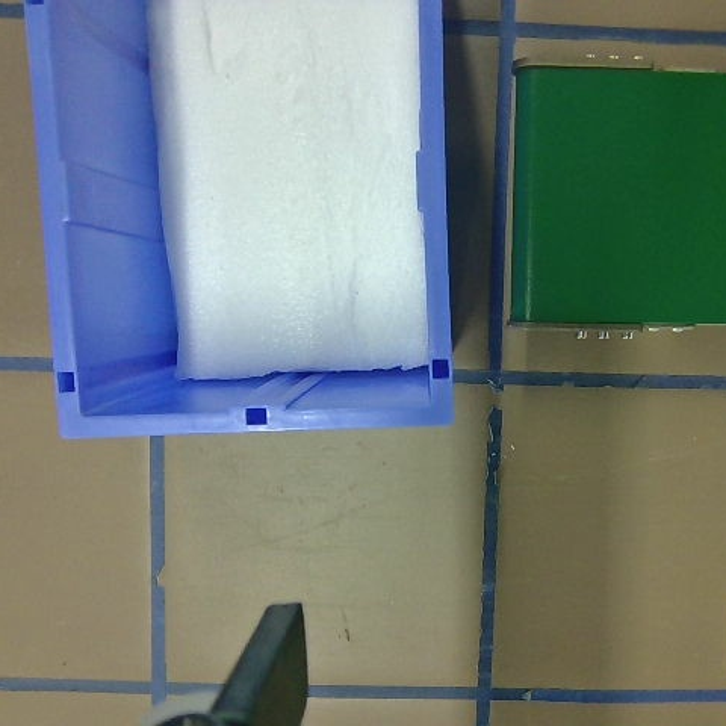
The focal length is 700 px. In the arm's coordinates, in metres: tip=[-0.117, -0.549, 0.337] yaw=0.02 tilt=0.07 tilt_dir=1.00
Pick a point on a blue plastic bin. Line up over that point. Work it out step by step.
Blue plastic bin: pixel (111, 294)
Where the gripper would land: (463, 419)
Error right in the image: about -0.198 m
Error up in the image: about 0.089 m
Image right, in the arm's axes = (cos(yaw), sin(yaw)) = (cos(0.02), sin(0.02)) = (1.000, 0.020)
Image up, in the arm's axes = (-sin(yaw), cos(yaw)) = (-0.020, 1.000)
Move = error right * image right + error up * image up = -0.198 * (1.000, 0.020) + 0.089 * (-0.020, 1.000) = (-0.200, 0.085) m
Target = tip + move = (-0.117, -0.549) + (-0.200, 0.085) = (-0.317, -0.464) m
Distance to move = sqrt((-0.200)^2 + 0.085^2) = 0.217 m
Already lined up (within 0.02 m)? 0.217 >= 0.02, so no
